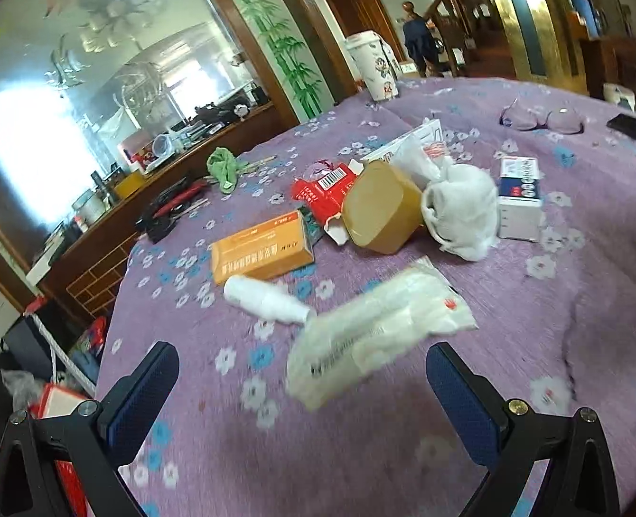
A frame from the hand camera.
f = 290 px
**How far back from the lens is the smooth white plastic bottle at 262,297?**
Looks like 229 millimeters.

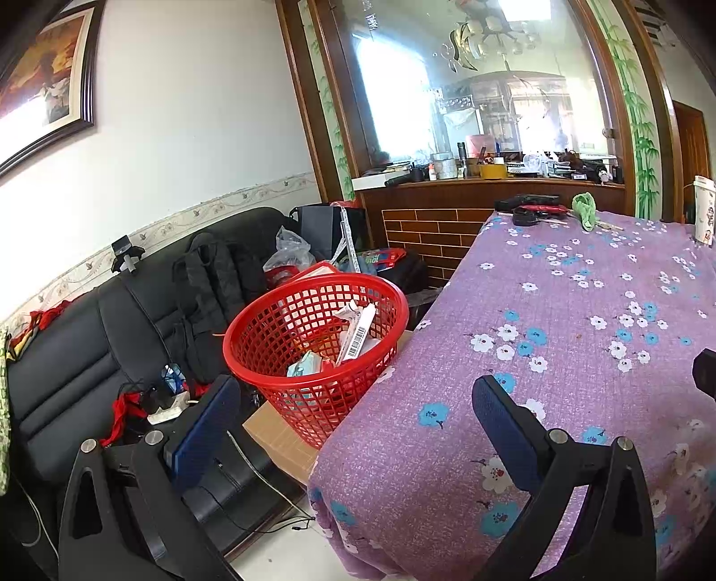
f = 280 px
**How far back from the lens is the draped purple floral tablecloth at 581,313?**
Looks like 240 millimeters.

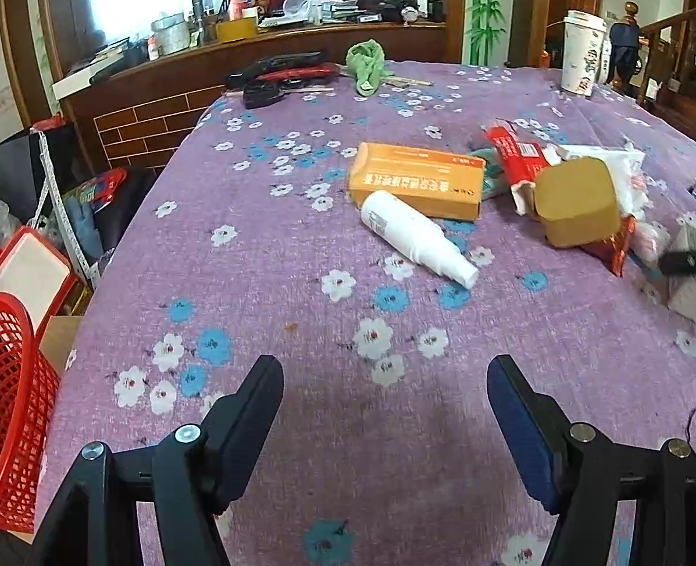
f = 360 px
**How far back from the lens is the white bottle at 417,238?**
Looks like 227 millimeters.

